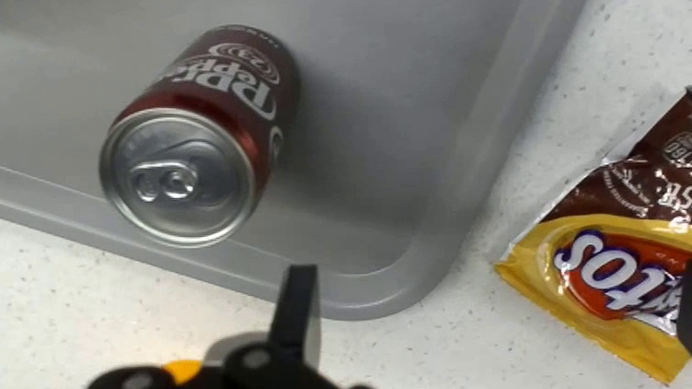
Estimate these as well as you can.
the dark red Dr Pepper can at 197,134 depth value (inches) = 9
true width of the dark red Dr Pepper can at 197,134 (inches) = 2
